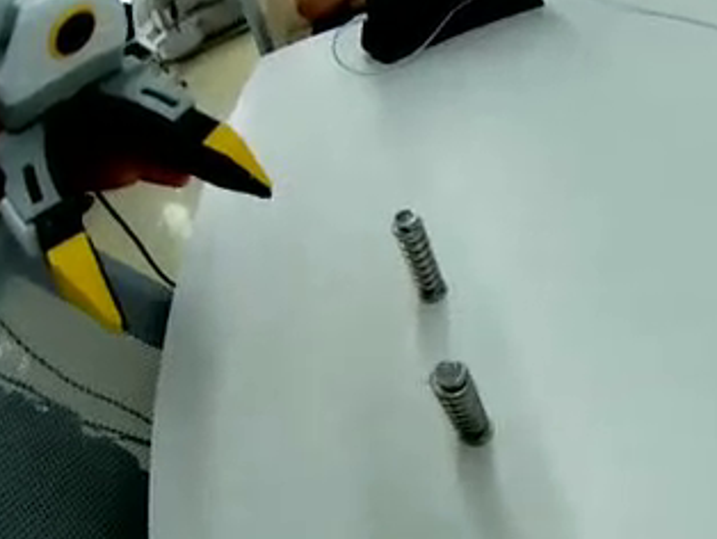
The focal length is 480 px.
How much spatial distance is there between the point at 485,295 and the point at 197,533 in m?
0.21

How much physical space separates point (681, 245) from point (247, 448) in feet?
0.89

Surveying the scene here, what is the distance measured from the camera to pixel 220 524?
22.4 cm

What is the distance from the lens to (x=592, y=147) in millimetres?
307

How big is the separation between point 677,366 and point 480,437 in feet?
0.33

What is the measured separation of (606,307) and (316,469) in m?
0.17

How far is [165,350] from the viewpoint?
326 millimetres

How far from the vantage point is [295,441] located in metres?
0.24

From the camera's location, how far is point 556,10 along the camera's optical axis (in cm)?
50.5

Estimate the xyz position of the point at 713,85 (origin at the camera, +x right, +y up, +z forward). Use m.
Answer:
(0.292, 0.184, 0.321)

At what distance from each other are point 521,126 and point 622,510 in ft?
0.94

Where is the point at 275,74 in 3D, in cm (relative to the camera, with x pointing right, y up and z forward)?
(-12.7, 26.1, 60.9)

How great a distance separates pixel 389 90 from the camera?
45.6 centimetres

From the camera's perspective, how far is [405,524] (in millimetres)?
189

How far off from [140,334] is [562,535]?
0.33m

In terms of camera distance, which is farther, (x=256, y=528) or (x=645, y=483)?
(x=256, y=528)

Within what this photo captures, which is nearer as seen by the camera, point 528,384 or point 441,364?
point 441,364

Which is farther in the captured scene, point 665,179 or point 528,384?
point 665,179

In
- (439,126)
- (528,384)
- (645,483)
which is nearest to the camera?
(645,483)

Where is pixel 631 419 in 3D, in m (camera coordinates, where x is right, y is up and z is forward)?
(0.119, -0.065, 0.179)

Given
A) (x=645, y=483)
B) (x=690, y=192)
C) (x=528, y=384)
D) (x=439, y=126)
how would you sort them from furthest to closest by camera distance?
(x=439, y=126) → (x=690, y=192) → (x=528, y=384) → (x=645, y=483)

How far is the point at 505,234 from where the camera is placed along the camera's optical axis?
27.7 centimetres

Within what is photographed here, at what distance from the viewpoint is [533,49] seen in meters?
0.44
